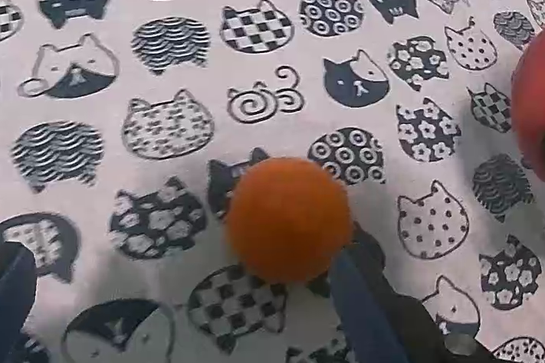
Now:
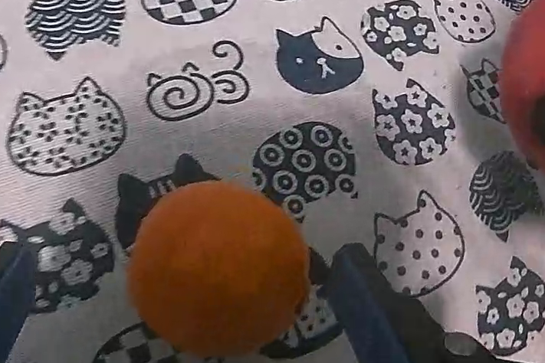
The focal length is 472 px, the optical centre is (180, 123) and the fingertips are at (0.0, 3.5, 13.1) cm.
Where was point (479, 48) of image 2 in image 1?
[483, 74]
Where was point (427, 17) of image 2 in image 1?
[440, 50]
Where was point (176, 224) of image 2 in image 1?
[258, 189]
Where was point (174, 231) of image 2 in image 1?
[257, 194]
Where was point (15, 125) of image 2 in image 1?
[128, 122]
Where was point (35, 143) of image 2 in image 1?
[145, 136]
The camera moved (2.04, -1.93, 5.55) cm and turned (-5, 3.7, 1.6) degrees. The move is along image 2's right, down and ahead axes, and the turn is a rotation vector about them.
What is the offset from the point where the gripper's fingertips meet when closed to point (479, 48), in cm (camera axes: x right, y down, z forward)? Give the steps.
In image 1: (483, 74)
Lens distortion: too large to triangulate
Depth ≈ 19.7 cm
Right of the camera ≈ 14.8 cm
Down from the camera ≈ -3.7 cm
From the fingertips = (right, down, depth) - fingertips = (14.8, -3.7, 19.7) - (0.0, 3.5, 13.1) = (14.8, -7.2, 6.6) cm
Between the fingers? no
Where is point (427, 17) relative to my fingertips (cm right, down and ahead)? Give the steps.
In image 1: (440, 50)
Lens distortion: too large to triangulate
Depth ≈ 20.2 cm
Right of the camera ≈ 12.0 cm
Down from the camera ≈ -5.2 cm
From the fingertips = (right, down, depth) - fingertips = (12.0, -5.2, 20.2) - (0.0, 3.5, 13.1) = (12.0, -8.7, 7.1) cm
Between the fingers? no
